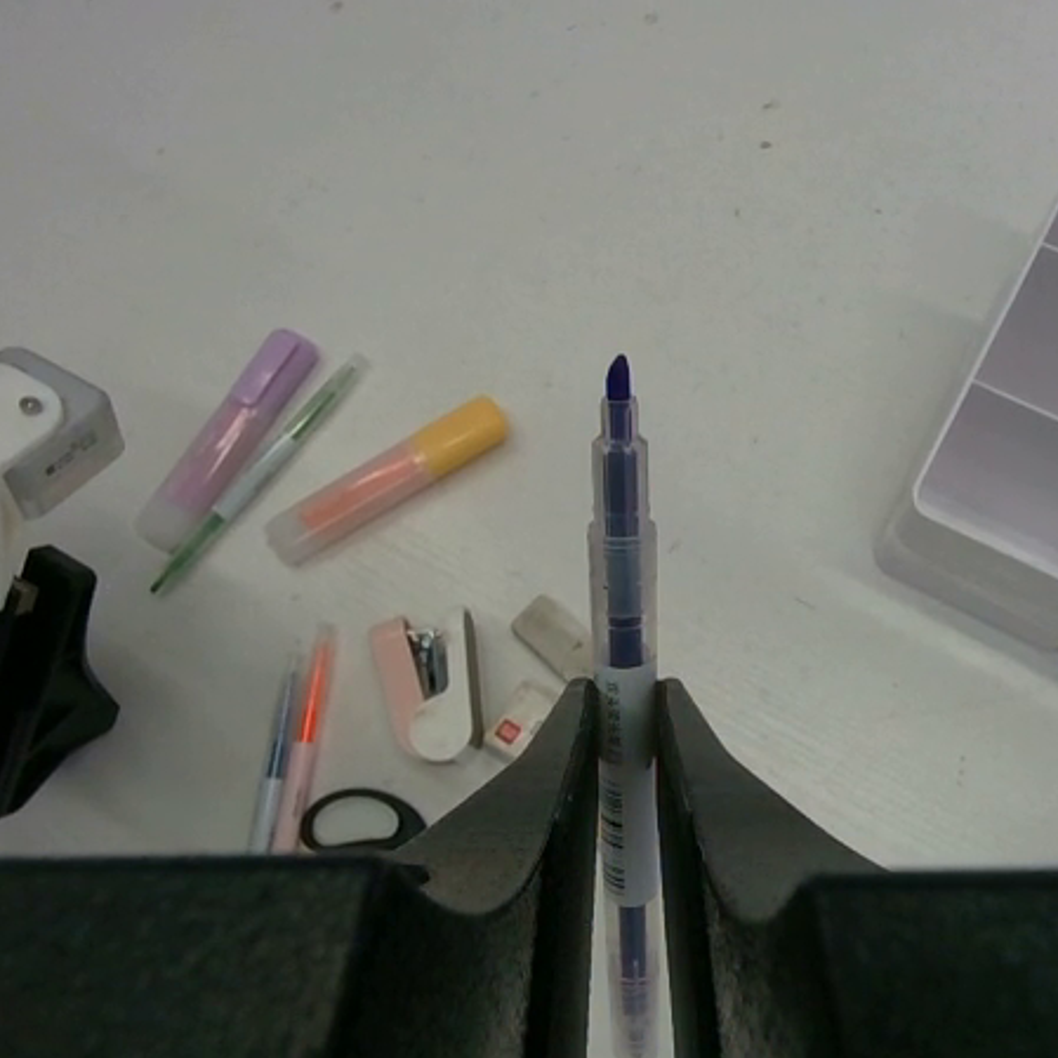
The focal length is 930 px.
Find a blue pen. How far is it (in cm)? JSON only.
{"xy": [620, 536], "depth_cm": 13.5}
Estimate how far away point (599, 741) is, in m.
0.128
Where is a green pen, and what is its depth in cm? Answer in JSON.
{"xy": [316, 411], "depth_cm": 44.0}
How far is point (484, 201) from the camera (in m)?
0.481
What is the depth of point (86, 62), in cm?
51.2
